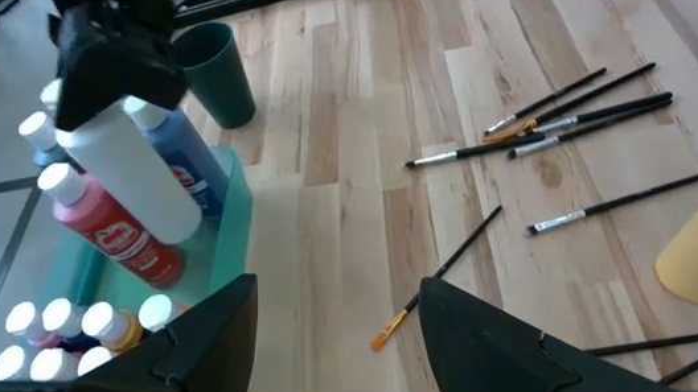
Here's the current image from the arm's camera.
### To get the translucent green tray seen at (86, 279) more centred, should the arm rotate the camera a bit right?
no

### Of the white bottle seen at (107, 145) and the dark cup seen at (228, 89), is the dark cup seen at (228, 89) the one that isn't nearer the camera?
yes

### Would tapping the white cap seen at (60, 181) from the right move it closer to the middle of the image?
no

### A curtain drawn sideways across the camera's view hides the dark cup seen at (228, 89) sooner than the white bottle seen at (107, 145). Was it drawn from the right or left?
right

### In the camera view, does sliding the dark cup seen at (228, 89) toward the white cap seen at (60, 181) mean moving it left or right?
left

